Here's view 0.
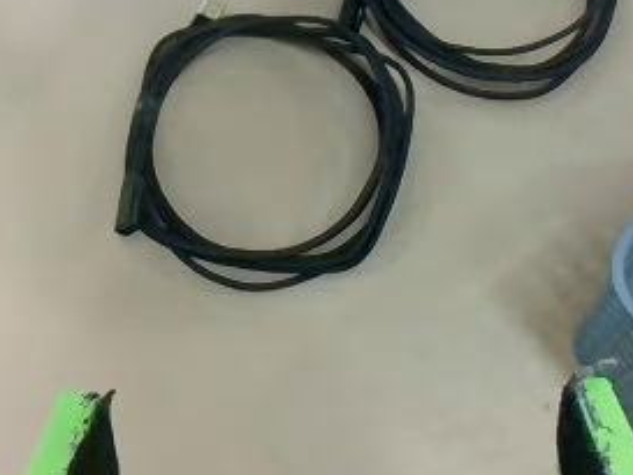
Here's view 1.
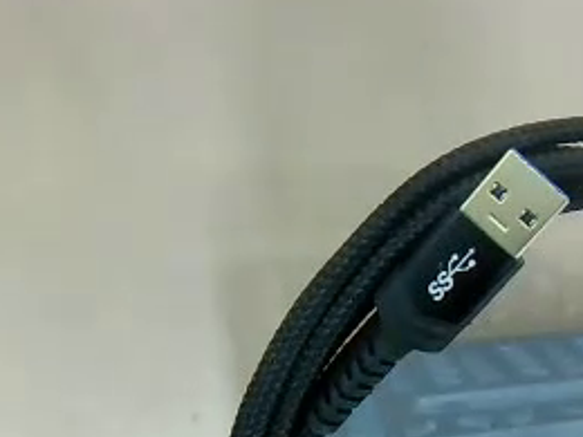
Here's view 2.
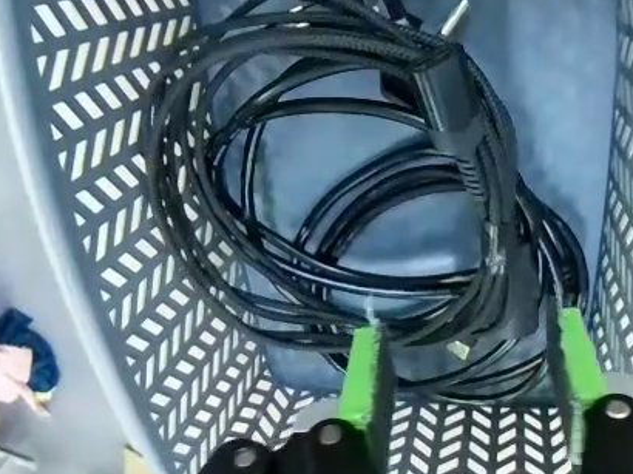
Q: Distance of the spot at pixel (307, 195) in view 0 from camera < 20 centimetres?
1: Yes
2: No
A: 2
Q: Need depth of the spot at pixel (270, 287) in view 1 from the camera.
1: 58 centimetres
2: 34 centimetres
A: 2
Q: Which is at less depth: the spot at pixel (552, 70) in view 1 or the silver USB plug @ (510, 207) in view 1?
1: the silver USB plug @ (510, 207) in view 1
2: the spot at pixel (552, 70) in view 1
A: 1
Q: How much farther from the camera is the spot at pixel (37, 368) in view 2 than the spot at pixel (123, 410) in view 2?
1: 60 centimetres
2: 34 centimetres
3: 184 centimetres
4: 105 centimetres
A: 3
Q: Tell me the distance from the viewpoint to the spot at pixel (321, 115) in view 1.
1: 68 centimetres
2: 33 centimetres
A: 2
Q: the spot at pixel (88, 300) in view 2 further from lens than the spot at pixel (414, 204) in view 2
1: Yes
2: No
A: 2
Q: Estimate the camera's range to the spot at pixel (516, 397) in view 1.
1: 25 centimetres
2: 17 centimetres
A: 1
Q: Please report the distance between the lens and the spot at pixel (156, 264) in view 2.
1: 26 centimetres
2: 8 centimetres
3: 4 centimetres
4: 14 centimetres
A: 1
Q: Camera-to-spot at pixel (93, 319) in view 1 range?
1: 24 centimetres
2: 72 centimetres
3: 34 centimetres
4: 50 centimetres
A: 3
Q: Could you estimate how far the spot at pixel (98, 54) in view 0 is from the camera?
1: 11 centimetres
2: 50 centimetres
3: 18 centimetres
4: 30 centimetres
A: 2
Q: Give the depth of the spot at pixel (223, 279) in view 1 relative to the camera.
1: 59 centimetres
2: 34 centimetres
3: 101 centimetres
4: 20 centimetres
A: 2
